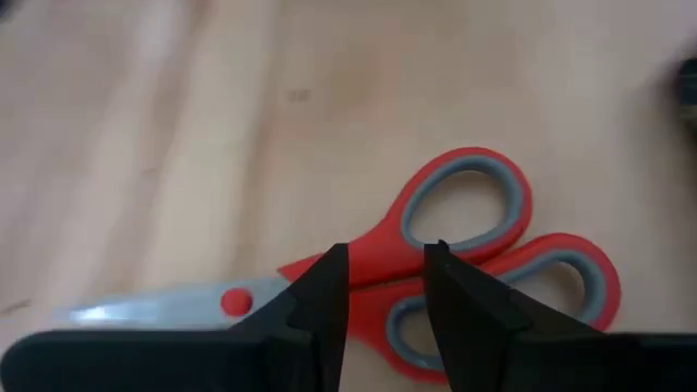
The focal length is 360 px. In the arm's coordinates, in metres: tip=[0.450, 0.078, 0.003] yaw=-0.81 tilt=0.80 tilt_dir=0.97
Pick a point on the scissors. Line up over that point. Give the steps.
Scissors: pixel (386, 252)
Spot straight below the gripper: (383, 258)
Offset right in the picture: about 0.001 m
Offset up in the picture: about 0.001 m
Picture right, in the arm's axes = (cos(yaw), sin(yaw)) = (cos(-0.81), sin(-0.81)) = (0.689, -0.724)
Picture up, in the arm's axes = (-sin(yaw), cos(yaw)) = (0.724, 0.689)
Move = offset right * picture right + offset up * picture up = 0.001 * (0.689, -0.724) + 0.001 * (0.724, 0.689) = (0.001, 0.000) m
Goal = tip + move = (0.450, 0.078) + (0.001, 0.000) = (0.451, 0.078) m
Length of the move = sqrt(0.001^2 + 0.000^2) = 0.001 m
Lined up before moving (within 0.02 m)? 0.001 < 0.02, so yes
